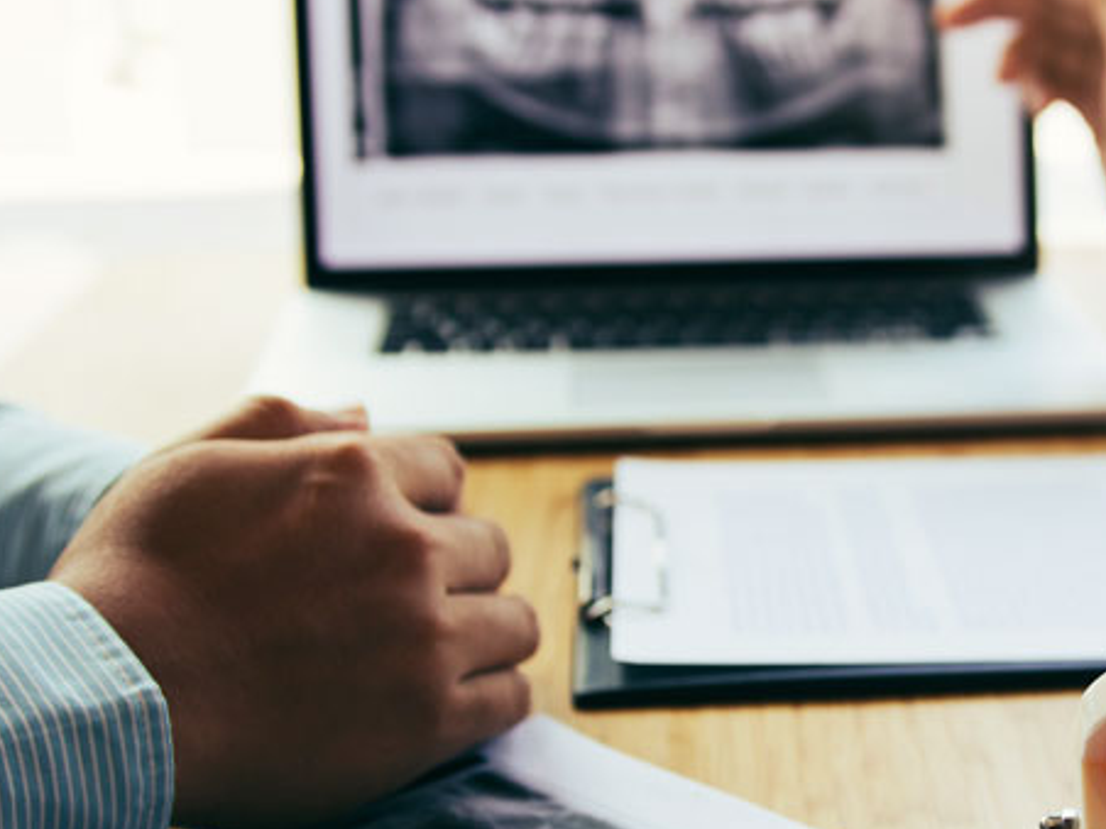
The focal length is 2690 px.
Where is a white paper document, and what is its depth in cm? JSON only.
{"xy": [1024, 561], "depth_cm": 82.1}
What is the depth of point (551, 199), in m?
1.07
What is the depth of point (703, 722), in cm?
72.6
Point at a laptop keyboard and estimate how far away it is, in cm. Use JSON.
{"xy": [686, 314], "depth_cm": 104.6}
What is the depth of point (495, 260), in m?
1.07
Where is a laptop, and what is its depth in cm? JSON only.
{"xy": [664, 123], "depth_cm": 107.5}
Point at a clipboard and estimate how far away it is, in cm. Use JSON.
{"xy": [882, 676], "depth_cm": 74.3}
